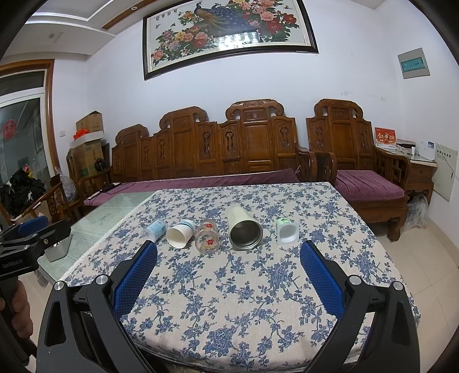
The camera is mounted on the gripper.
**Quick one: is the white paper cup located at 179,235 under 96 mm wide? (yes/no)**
Yes

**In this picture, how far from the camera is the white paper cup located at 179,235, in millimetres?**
487 mm

